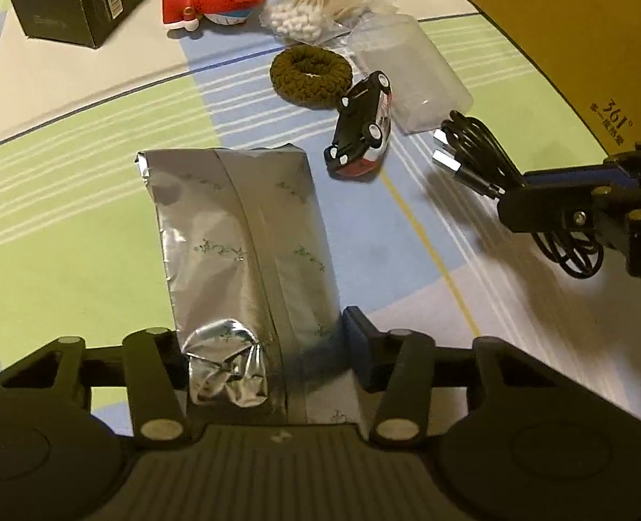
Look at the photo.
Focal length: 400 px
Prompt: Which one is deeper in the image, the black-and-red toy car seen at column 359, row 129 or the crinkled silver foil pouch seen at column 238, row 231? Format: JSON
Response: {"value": "black-and-red toy car"}

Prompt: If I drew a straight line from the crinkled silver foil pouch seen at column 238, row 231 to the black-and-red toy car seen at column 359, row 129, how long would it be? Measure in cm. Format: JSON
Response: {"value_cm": 9.7}

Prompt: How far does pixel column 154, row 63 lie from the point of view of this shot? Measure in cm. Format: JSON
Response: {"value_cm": 22.1}

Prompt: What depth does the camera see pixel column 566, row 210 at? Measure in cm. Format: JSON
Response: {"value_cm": 13.9}

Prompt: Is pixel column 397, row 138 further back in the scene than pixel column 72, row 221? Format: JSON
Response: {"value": true}

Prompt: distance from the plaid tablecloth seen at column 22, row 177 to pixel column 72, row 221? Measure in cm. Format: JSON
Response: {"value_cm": 5.1}

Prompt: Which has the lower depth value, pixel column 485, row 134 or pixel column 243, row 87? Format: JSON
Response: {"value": "pixel column 485, row 134"}

